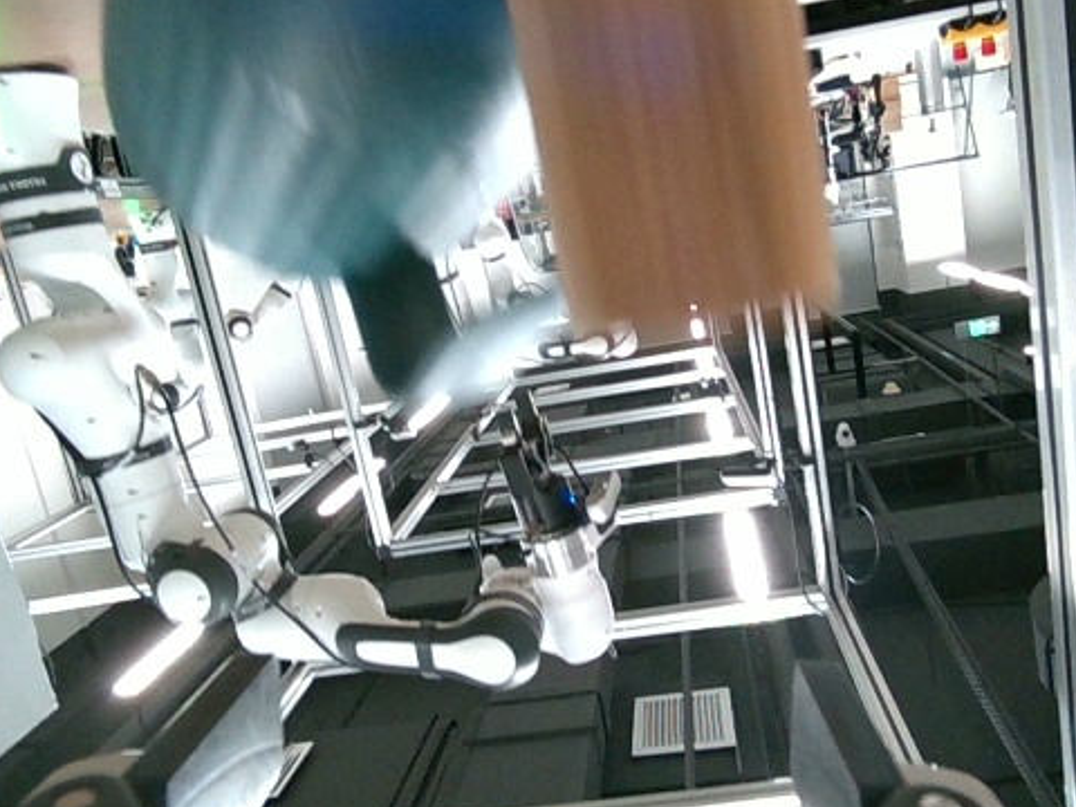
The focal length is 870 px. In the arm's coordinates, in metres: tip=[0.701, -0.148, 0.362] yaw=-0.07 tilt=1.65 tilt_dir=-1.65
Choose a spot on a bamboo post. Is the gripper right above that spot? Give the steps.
Bamboo post: pixel (655, 54)
Spot straight below the gripper: (449, 328)
Error right in the image ≈ 0.035 m
Error up in the image ≈ 0.084 m
Image right, in the arm's axes = (cos(yaw), sin(yaw)) = (cos(-0.07), sin(-0.07)) = (0.998, -0.070)
Image up, in the arm's axes = (-sin(yaw), cos(yaw)) = (0.070, 0.998)
Move = error right × image right + error up × image up = 0.035 × (0.998, -0.070) + 0.084 × (0.070, 0.998) = (0.041, 0.081) m
Target = tip + move = (0.701, -0.148) + (0.041, 0.081) = (0.742, -0.067) m
Distance to move = √(0.041² + 0.081²) = 0.091 m
Lined up (within 0.02 m)? 0.091 ≥ 0.02, so no
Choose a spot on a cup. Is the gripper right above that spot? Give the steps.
Cup: pixel (274, 34)
Spot straight below the gripper: (449, 328)
Error right in the image ≈ -0.009 m
Error up in the image ≈ 0.027 m
Image right, in the arm's axes = (cos(yaw), sin(yaw)) = (cos(-0.07), sin(-0.07)) = (0.998, -0.070)
Image up, in the arm's axes = (-sin(yaw), cos(yaw)) = (0.070, 0.998)
Move = error right × image right + error up × image up = -0.009 × (0.998, -0.070) + 0.027 × (0.070, 0.998) = (-0.007, 0.028) m
Target = tip + move = (0.701, -0.148) + (-0.007, 0.028) = (0.694, -0.120) m
Distance to move = √((-0.007)² + 0.028²) = 0.029 m
Lined up (within 0.02 m)? 0.029 ≥ 0.02, so no
